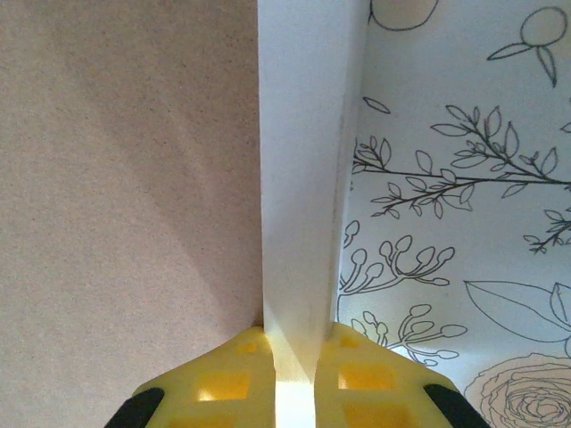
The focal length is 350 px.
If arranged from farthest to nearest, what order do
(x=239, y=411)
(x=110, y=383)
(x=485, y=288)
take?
(x=110, y=383) → (x=485, y=288) → (x=239, y=411)

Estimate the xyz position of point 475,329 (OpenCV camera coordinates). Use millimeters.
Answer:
(46, 28, 85)

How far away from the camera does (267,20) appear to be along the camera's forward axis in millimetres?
65

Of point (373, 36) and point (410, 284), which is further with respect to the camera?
point (410, 284)

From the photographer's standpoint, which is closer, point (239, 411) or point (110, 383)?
point (239, 411)

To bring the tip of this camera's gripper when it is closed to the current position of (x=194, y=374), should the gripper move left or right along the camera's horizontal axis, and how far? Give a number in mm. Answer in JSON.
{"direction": "left", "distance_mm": 20}

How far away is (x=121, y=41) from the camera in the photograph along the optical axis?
8.1 cm

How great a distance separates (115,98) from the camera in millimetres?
88

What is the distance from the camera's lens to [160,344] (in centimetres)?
12.5

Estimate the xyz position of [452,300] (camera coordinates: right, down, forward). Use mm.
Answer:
(40, 21, 83)

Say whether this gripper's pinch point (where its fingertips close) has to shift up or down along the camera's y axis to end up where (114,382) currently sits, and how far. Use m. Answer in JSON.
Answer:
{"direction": "down", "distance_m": 0.033}

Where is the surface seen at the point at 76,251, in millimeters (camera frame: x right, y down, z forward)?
(-70, 13, 115)

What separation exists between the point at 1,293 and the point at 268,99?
136mm

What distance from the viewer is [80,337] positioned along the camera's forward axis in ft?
0.441

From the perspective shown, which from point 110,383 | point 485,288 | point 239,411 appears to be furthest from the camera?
point 110,383

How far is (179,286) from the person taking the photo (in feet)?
0.361

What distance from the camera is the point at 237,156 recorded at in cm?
8.6

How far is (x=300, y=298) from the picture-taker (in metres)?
0.089

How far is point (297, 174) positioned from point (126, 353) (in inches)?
4.13

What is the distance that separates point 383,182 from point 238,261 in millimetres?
47

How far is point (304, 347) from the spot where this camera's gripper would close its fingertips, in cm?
0.4

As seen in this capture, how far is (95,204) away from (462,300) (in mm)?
104

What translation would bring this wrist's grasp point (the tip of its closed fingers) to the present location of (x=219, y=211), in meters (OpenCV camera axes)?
(-0.020, -0.036, 0.001)

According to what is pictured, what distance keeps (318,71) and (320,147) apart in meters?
0.015

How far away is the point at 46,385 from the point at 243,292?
12.1 centimetres

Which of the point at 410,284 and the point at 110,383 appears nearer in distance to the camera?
the point at 410,284

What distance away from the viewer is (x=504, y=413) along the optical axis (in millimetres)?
94
